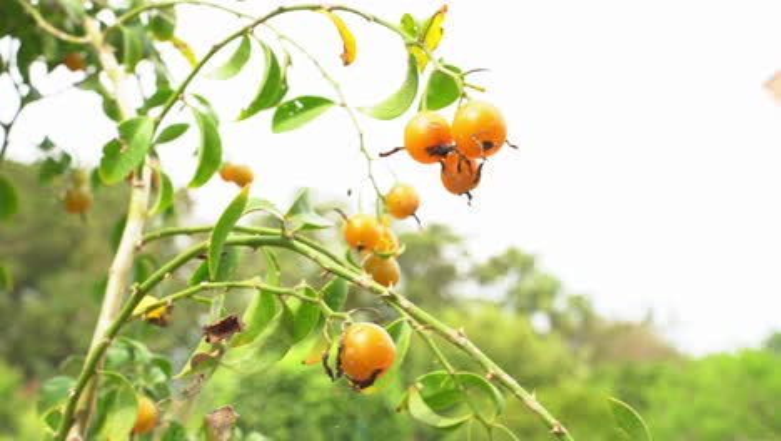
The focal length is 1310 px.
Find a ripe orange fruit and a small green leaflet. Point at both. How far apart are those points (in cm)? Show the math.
Ripe orange fruit: at (366, 353), depth ≈ 41.8 cm
Small green leaflet: at (224, 229), depth ≈ 42.8 cm
Offset in the image plane ≈ 6.1 cm
Depth offset = 42.8 - 41.8 = 1.0 cm
Straight-line distance = sqrt(offset in the image plane^2 + depth offset^2) = sqrt(6.1^2 + 1.0^2) = 6.2 cm
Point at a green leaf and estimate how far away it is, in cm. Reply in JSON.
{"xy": [456, 395], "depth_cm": 47.3}
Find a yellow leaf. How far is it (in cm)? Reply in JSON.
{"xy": [344, 37], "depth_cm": 48.6}
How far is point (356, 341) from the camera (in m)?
0.42
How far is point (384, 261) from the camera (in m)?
0.51
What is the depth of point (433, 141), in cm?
42.6
